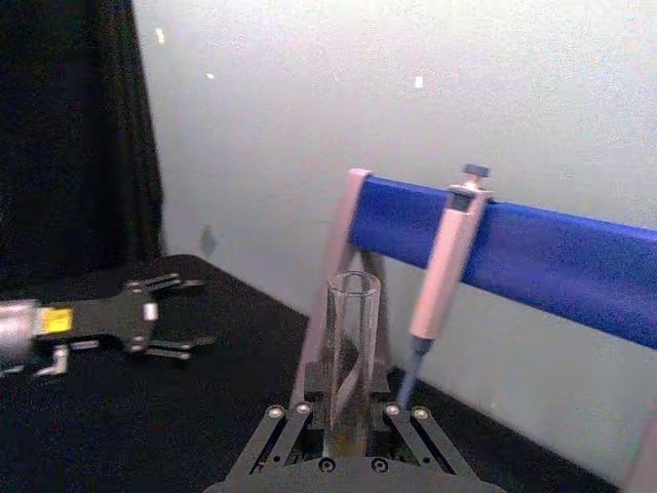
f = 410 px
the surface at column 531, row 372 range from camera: 42.5 cm
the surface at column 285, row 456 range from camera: 11.5 cm
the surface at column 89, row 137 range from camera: 87.1 cm
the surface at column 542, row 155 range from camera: 37.3 cm
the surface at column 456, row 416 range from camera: 46.2 cm
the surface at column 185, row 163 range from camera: 85.6 cm
